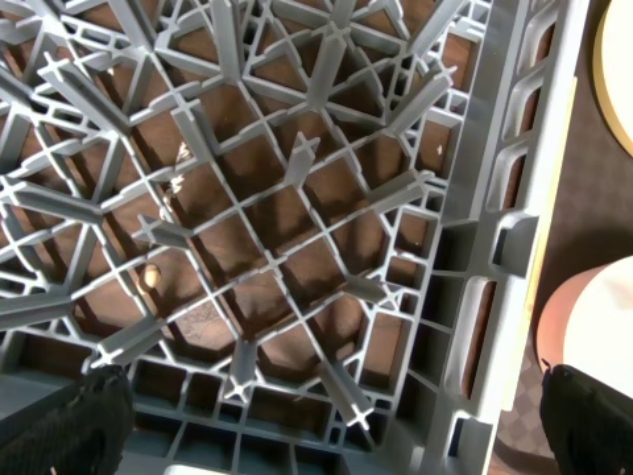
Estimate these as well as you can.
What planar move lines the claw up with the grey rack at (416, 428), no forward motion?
48 mm right, 134 mm down

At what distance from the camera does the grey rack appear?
Roughly 246 mm

